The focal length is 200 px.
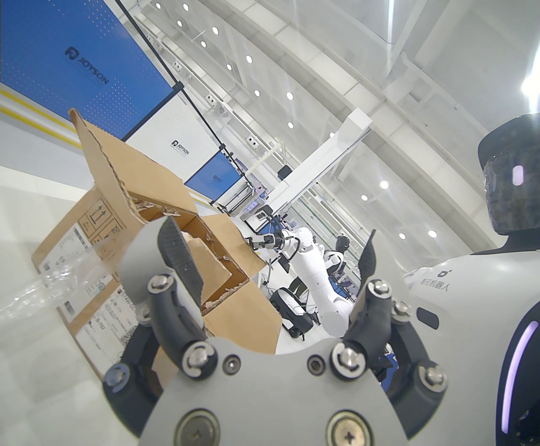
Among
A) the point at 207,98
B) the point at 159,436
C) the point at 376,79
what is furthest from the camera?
the point at 207,98

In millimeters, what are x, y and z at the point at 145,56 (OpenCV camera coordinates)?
(-1155, -1498, 1697)

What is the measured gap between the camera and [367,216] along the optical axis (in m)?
6.896

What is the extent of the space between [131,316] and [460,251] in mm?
7275

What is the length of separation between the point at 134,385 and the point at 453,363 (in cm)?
38.0

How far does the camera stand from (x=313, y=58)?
471.3 cm

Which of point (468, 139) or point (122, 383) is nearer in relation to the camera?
point (122, 383)

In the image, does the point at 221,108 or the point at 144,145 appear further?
the point at 221,108

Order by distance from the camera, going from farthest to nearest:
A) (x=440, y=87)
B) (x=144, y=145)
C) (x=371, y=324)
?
(x=440, y=87) > (x=144, y=145) > (x=371, y=324)

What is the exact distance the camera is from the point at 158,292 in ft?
0.249

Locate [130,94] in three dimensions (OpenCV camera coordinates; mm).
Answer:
(-1433, -1282, 1911)

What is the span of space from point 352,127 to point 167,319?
5186 millimetres

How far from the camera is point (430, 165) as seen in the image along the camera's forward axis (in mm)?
4336

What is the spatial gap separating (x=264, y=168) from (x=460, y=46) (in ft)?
17.636

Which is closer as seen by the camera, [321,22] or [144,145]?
[144,145]

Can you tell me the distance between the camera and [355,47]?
4176 mm

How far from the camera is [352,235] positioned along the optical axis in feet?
22.539

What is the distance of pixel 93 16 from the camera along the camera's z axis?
4.176 ft

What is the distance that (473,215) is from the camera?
4197 millimetres

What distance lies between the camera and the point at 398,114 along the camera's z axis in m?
4.453

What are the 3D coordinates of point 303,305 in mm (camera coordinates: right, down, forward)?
(443, 1220, 2984)

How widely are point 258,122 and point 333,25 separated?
358.4 cm

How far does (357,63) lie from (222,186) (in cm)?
413.0
